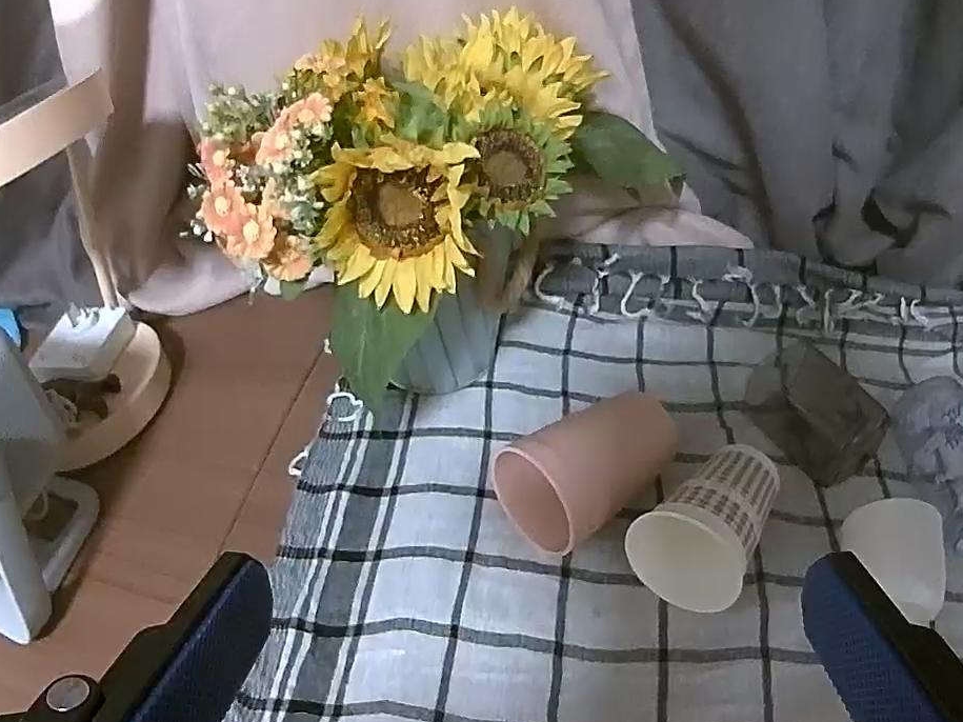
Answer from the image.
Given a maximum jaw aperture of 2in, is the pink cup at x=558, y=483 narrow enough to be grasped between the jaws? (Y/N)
N.
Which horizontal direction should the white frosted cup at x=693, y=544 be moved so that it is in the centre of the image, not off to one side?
left
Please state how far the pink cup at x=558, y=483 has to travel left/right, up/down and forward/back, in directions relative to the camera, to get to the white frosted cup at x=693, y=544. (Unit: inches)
2.9 right, then 1.3 down, then 0.7 back
